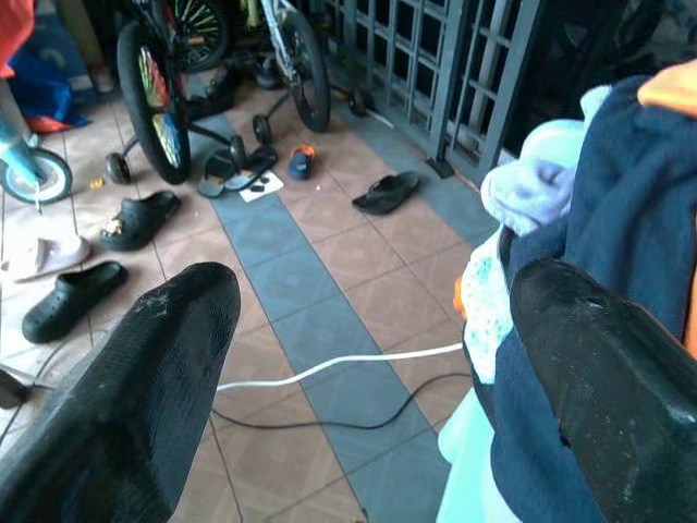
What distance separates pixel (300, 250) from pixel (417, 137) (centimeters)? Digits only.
52.9
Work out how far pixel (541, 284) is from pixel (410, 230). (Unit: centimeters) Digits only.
108.3
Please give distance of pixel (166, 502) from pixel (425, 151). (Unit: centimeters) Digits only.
136.3
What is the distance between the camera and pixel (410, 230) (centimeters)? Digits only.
116.3
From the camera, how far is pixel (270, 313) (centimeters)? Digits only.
100.9
